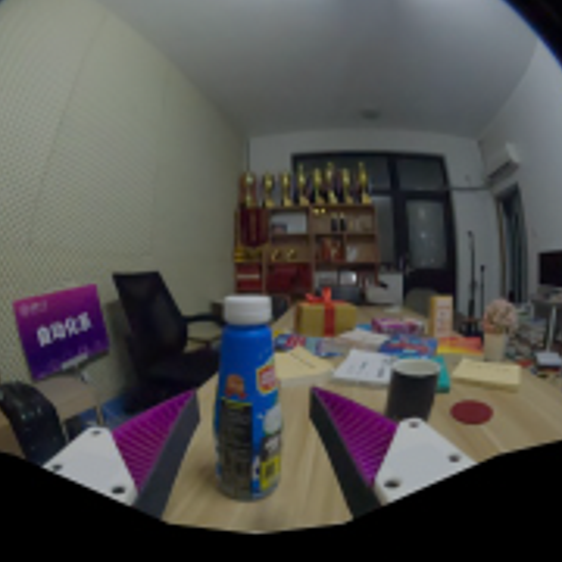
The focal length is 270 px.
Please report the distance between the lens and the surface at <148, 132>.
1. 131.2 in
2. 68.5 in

2

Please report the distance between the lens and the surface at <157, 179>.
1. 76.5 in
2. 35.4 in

1

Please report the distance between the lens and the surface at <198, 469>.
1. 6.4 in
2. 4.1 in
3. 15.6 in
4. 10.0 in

4

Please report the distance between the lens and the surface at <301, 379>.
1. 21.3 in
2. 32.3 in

1

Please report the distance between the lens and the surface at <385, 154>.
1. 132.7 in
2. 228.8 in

1

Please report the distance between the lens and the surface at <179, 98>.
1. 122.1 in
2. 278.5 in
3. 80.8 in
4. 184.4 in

3

